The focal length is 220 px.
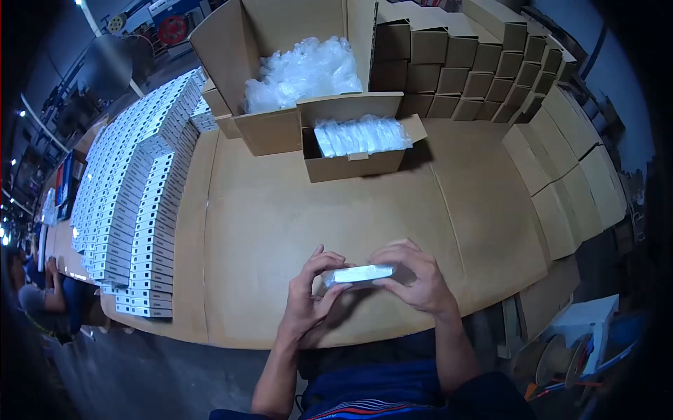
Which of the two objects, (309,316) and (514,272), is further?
(514,272)

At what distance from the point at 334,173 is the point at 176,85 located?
59.5 centimetres

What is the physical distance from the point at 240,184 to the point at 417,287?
469mm

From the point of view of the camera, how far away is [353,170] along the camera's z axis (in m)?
0.487

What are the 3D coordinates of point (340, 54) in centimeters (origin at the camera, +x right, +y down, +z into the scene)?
(2.5, -41.9, 47.0)

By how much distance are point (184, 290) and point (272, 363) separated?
29.8 centimetres

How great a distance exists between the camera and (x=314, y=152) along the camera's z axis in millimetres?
472

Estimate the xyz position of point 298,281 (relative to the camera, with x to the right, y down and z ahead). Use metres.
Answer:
(-0.046, 0.099, 0.286)

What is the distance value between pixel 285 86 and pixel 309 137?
0.137m

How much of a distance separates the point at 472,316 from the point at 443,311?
1.086m

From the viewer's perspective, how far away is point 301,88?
0.433 meters

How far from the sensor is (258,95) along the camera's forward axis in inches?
16.41

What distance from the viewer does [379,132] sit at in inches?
17.07

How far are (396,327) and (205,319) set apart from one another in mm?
428

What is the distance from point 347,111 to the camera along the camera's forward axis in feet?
1.426

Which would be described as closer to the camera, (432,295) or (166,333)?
(432,295)

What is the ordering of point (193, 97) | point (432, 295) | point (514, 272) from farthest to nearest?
point (193, 97) > point (514, 272) > point (432, 295)

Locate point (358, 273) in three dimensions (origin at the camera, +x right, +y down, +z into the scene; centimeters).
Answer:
(3.9, 9.2, 30.3)

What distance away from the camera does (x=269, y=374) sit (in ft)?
0.962

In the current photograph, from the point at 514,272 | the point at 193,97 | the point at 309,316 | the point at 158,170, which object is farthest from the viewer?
the point at 193,97

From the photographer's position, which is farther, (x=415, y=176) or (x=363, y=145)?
(x=415, y=176)

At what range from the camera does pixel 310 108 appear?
427mm

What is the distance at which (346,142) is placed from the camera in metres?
0.430
